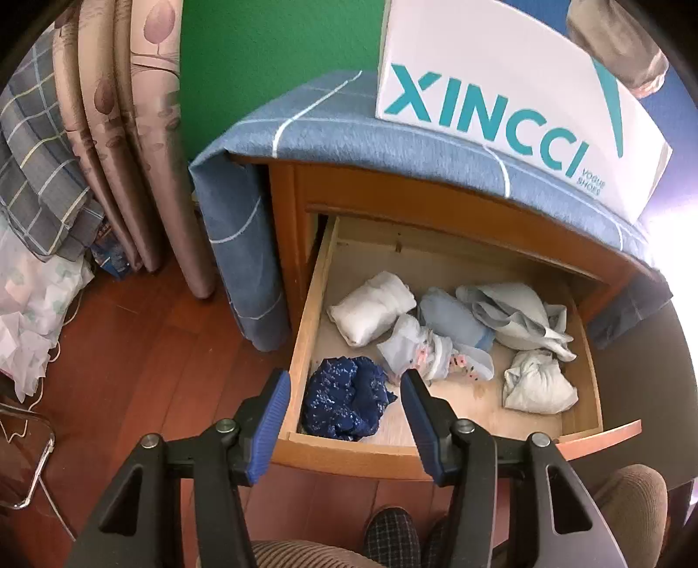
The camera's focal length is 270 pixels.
Prompt: How far is the surface at (457, 227) from me, looking through this camera in inches? Return JSON.
Response: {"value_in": 8.4}

Prompt: Tell me the distance from the camera to the surface at (429, 250). Use inches. Return JSON.
Response: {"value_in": 15.0}

Prompt: Need the closer of the surface at (472, 199) and the surface at (436, 455) to the camera. Return JSON.
Response: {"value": "surface at (436, 455)"}

Prompt: Need to know if the surface at (311, 508) is further from the camera than the surface at (207, 119). Return JSON.
Response: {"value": false}

Prompt: Give me the depth of the surface at (505, 266). Use inches. Return JSON.
Response: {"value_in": 15.0}

Prompt: Find the distance between the surface at (429, 250) and the surface at (207, 119). Use inches. Return JSON.
Response: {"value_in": 23.8}

Prompt: What is the true 3D distance from the surface at (505, 266) to the surface at (457, 227) in inches? Return JSON.
Response: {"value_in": 9.3}

